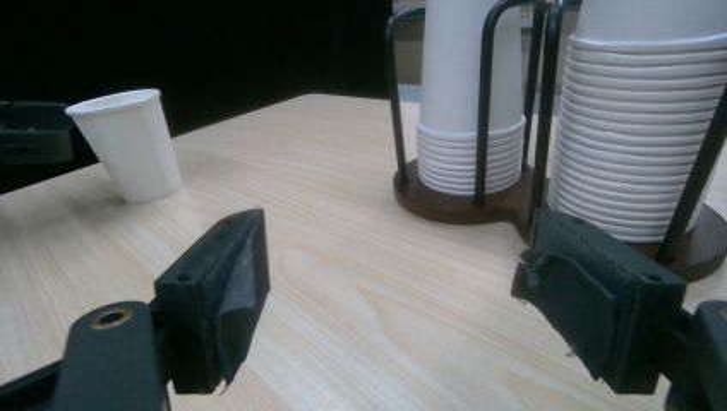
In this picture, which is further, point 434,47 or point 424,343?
point 434,47

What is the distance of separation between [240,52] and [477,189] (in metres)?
1.22

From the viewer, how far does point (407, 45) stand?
1.85 m

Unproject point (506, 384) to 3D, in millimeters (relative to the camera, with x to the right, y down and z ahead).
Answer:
(57, 72, 148)

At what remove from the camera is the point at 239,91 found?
1262mm

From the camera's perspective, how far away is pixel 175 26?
1.06 metres

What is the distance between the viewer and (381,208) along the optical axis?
28.4cm

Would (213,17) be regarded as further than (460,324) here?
Yes

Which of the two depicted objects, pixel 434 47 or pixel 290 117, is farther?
pixel 290 117

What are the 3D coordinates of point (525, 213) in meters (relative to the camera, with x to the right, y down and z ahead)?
(0.102, 0.005, 0.234)

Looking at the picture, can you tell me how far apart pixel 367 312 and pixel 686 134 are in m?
0.17

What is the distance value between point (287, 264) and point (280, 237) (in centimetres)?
3.5

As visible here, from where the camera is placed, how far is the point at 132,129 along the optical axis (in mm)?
316

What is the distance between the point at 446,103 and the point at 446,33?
4.1 centimetres

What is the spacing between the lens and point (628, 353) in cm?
6.7

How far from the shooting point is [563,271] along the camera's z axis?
3.23 inches

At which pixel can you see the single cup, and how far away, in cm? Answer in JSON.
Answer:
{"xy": [129, 142], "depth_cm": 31.9}

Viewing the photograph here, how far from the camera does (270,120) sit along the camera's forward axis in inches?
21.49
